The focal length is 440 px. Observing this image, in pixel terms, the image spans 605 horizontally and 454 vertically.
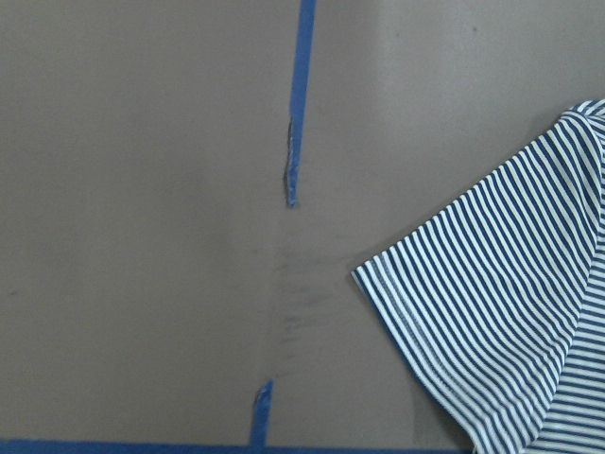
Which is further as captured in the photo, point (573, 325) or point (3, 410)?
point (573, 325)

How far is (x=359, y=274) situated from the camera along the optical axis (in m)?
0.277

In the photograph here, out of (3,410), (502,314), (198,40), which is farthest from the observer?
(502,314)

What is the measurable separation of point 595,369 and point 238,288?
24.6cm

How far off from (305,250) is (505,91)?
0.183m

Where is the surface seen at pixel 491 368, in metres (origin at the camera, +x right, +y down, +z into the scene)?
(0.122, 0.090, 0.284)

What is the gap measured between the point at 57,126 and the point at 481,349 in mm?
293

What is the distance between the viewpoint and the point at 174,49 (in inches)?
10.52

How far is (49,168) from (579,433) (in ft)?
1.221

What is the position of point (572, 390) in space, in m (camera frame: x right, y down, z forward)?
(0.181, 0.108, 0.294)

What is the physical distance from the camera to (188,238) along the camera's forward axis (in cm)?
26.0

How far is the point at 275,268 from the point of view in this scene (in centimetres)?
26.9

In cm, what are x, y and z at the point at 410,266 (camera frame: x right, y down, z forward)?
(7.0, 2.4, 28.4)

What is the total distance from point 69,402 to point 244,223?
13.8 centimetres

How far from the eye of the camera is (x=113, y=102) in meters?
0.258

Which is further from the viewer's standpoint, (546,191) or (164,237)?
(546,191)

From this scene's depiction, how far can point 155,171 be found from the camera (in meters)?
0.259

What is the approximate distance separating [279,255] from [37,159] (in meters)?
0.148

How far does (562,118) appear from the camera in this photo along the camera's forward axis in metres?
0.310

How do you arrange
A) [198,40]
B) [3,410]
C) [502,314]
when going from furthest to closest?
1. [502,314]
2. [198,40]
3. [3,410]

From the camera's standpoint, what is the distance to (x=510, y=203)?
0.985ft

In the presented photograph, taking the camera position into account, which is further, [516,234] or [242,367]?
[516,234]

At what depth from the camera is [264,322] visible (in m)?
0.265
